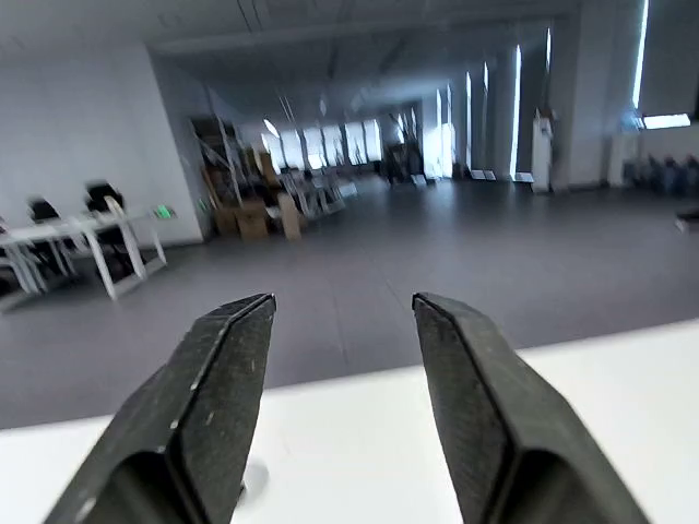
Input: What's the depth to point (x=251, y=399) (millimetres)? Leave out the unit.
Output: 83
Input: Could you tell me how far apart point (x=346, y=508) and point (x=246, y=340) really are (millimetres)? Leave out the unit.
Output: 301
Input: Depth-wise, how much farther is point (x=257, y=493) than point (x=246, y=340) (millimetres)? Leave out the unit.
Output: 253
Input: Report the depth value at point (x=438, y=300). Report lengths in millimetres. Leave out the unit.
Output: 87
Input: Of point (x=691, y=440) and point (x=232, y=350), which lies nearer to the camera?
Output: point (x=232, y=350)
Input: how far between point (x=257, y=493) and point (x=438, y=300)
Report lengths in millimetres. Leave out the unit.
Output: 341
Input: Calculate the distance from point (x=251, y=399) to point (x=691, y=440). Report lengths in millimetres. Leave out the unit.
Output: 457
